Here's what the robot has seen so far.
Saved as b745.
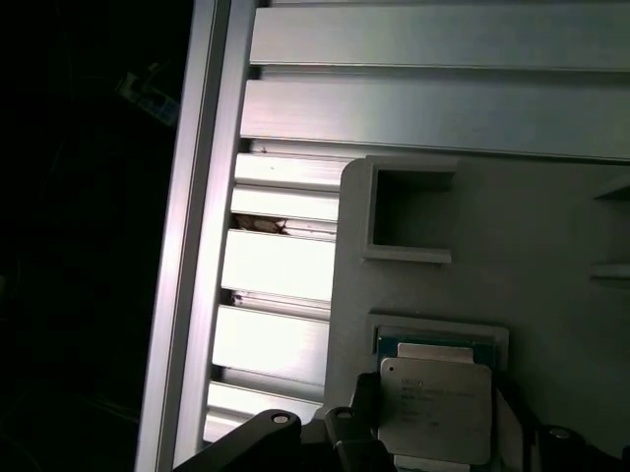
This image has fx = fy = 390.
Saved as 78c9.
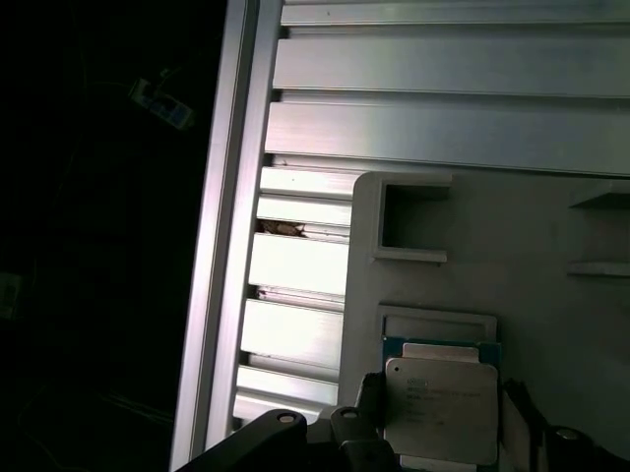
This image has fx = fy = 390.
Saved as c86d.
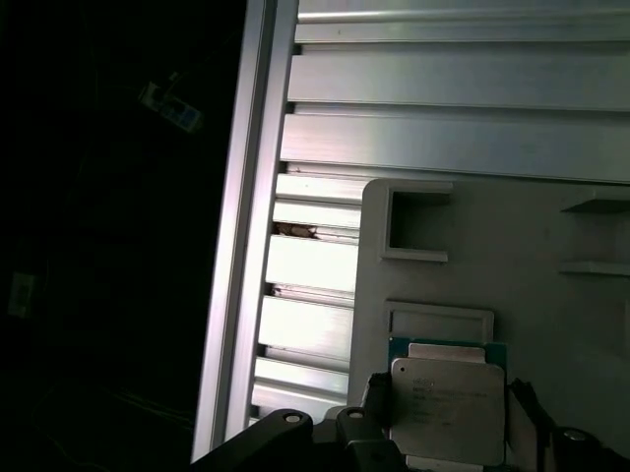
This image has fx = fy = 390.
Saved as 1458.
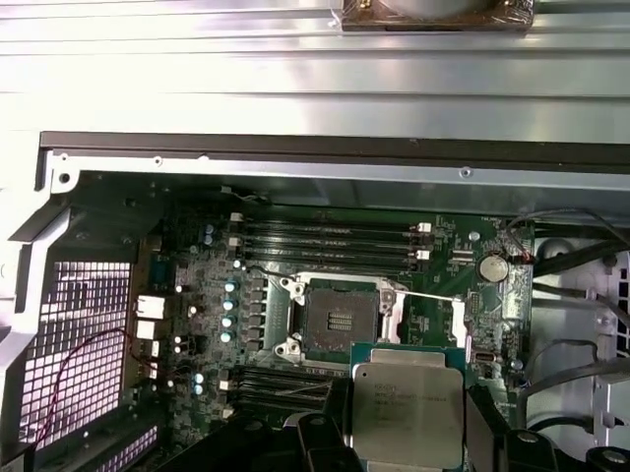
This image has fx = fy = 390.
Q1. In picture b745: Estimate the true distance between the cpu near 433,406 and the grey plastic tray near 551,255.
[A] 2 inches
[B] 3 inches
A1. [B]

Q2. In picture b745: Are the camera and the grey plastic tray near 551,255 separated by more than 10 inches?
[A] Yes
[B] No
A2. [B]

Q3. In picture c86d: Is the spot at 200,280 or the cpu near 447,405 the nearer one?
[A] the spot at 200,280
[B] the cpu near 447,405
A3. [B]

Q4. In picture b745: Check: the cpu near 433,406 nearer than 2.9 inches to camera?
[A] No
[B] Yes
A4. [A]

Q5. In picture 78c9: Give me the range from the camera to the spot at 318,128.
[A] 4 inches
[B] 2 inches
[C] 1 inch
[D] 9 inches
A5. [D]

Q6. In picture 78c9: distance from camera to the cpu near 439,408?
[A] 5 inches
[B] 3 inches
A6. [A]

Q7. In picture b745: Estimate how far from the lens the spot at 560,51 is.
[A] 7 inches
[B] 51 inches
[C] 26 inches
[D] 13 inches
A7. [A]

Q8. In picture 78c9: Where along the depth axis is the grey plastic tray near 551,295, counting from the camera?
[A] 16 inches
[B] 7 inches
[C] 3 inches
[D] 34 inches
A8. [B]

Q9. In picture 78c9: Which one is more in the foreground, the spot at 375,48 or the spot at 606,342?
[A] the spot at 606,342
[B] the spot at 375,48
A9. [A]

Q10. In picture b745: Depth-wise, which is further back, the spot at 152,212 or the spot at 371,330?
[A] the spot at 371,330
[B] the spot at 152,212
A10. [B]

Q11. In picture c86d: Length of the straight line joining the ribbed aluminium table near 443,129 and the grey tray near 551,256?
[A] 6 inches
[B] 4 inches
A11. [B]

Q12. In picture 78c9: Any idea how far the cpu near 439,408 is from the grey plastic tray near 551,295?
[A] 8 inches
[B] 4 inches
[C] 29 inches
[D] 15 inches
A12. [B]

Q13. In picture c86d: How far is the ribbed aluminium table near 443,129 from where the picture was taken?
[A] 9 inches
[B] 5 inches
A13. [A]

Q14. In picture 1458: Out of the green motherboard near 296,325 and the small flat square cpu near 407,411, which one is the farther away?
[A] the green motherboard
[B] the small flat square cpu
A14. [A]

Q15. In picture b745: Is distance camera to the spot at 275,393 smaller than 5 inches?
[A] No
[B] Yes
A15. [A]

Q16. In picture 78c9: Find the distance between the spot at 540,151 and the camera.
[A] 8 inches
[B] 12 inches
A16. [A]

